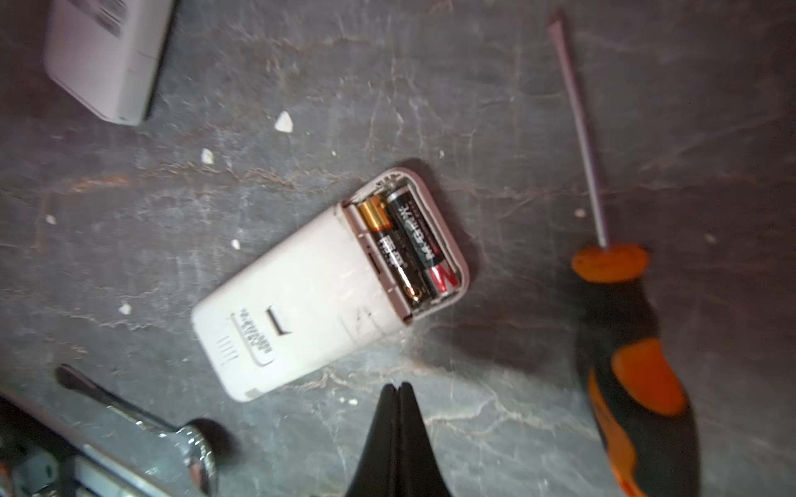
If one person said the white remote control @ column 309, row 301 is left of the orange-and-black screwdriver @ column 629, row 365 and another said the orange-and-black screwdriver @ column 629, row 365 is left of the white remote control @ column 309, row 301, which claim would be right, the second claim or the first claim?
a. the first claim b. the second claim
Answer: a. the first claim
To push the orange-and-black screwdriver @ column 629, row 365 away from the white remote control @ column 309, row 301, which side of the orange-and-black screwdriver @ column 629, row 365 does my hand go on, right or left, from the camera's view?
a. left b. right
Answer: a. left
